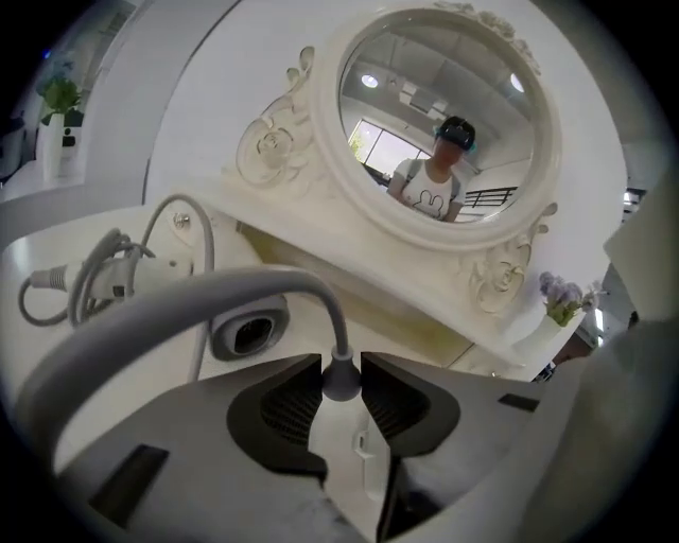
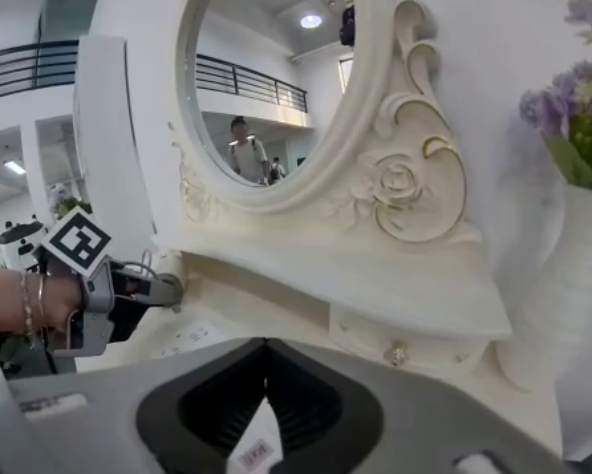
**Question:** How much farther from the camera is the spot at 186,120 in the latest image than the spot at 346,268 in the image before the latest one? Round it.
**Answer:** 25cm

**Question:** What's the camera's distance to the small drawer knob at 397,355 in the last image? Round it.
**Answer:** about 17cm

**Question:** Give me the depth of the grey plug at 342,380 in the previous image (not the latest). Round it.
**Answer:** about 9cm

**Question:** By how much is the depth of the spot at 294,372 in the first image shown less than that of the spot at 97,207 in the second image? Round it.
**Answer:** 59cm

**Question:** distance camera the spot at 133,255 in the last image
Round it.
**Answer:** about 82cm

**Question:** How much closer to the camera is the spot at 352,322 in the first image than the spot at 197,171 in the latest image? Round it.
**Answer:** 23cm

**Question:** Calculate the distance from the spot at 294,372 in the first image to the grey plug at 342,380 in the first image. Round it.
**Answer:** about 4cm

